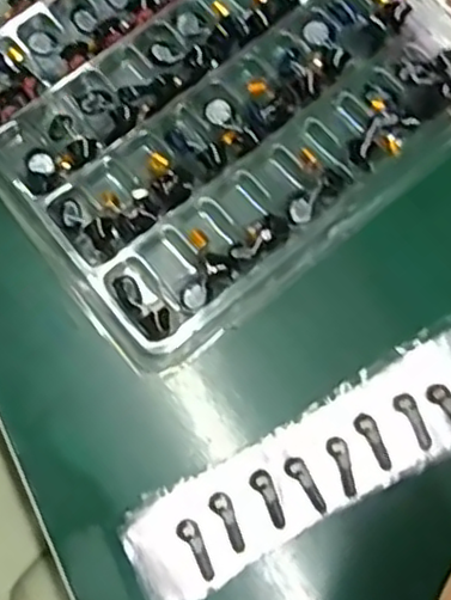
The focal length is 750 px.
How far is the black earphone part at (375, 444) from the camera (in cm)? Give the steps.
Endpoints: (357, 416), (391, 468)
Real size ≈ 3.0 cm
Size in the image = √((391 − 357)² + (468 − 416)²) = 62 px
Distance = focal length × real size ÷ size in the image = 750 × 3.0 ÷ 62 = 36.3 cm
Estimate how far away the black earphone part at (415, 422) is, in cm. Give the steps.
Endpoints: (396, 396), (430, 448)
Real size ≈ 3.0 cm
Size in the image = √((430 − 396)² + (448 − 396)²) = 62 px
Distance = focal length × real size ÷ size in the image = 750 × 3.0 ÷ 62 = 36.3 cm
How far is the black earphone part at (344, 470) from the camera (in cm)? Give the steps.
Endpoints: (332, 437), (356, 495)
Real size ≈ 3.0 cm
Size in the image = √((356 − 332)² + (495 − 437)²) = 63 px
Distance = focal length × real size ÷ size in the image = 750 × 3.0 ÷ 63 = 35.7 cm
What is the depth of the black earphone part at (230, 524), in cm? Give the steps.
Endpoints: (212, 495), (244, 550)
Real size ≈ 2.9 cm
Size in the image = √((244 − 212)² + (550 − 495)²) = 64 px
Distance = focal length × real size ÷ size in the image = 750 × 2.9 ÷ 64 = 34.0 cm
